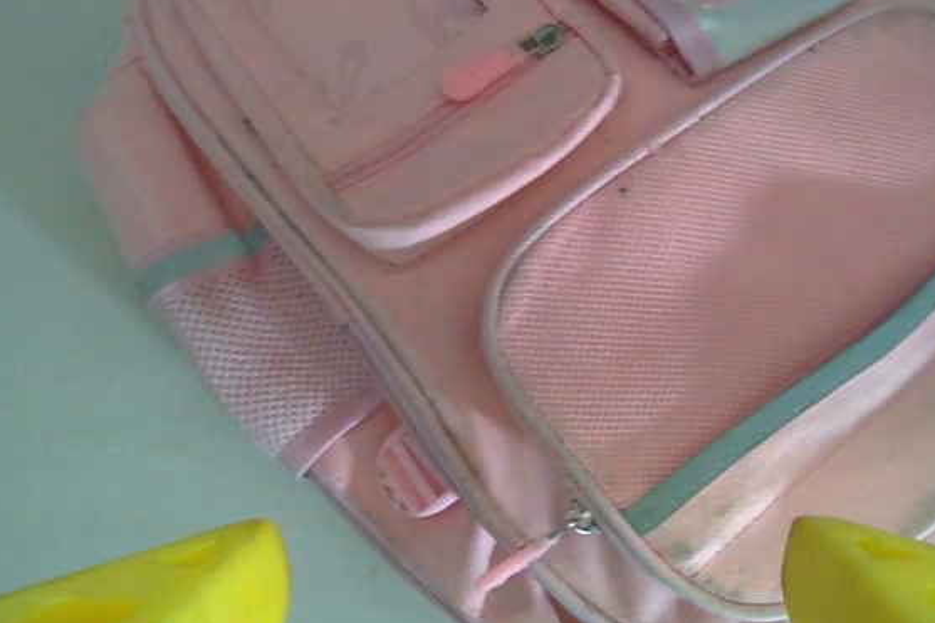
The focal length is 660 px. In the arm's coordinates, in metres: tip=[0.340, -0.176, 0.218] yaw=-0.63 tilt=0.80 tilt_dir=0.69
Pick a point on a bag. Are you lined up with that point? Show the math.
Bag: at (608, 240)
Spot straight below the gripper: (432, 538)
Gap right in the picture ≈ 0.046 m
Gap up in the picture ≈ 0.089 m
Picture right, in the arm's axes = (cos(yaw), sin(yaw)) = (cos(-0.63), sin(-0.63)) = (0.808, -0.589)
Picture up, in the arm's axes = (-sin(yaw), cos(yaw)) = (0.589, 0.808)
Move = gap right * picture right + gap up * picture up = 0.046 * (0.808, -0.589) + 0.089 * (0.589, 0.808) = (0.090, 0.045) m
New position = tip + move = (0.340, -0.176) + (0.090, 0.045) = (0.430, -0.131) m
Distance to move = sqrt(0.090^2 + 0.045^2) = 0.101 m
Lined up (within 0.02 m)? 0.101 >= 0.02, so no
